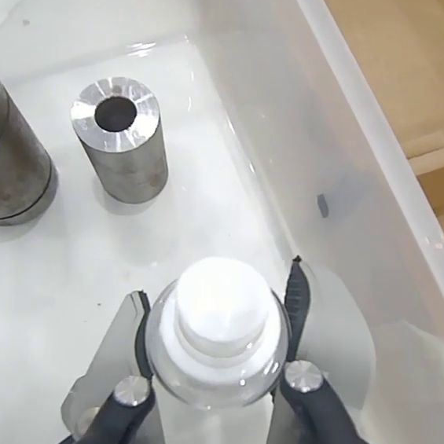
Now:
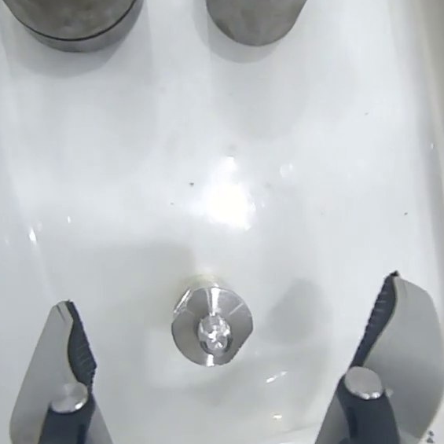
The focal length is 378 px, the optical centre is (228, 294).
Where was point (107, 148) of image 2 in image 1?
[33, 288]
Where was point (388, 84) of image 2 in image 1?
[243, 211]
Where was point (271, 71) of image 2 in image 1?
[152, 217]
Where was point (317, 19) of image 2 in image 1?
[182, 178]
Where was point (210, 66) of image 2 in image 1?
[107, 220]
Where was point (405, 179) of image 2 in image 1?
[270, 276]
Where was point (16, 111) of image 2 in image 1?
out of view
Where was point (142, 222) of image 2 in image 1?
[61, 339]
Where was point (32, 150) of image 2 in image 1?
out of view
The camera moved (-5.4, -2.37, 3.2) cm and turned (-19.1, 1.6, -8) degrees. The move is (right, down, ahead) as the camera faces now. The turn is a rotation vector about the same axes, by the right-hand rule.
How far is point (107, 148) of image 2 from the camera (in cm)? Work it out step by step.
In image 1: (33, 288)
Lens distortion: small
Without the rotation = (33, 288) rotated by (19.1, -1.6, 8) degrees = (16, 124)
Disparity in x = 16 − 107 = -91 px
Pixels from centre = 16 − 228 = -212 px
Depth = (focal length × move right − pixels from centre × move ahead) / disparity = (378 × (-5.4) − (-212) × 3.2) / (-91) = (-2041.2 − (-678.4)) / (-91) = -1362.8 / (-91) = 15.0 cm
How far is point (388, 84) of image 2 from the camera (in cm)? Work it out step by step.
In image 1: (243, 211)
Lens distortion: too large to triangulate
Depth ≈ 15.4 cm
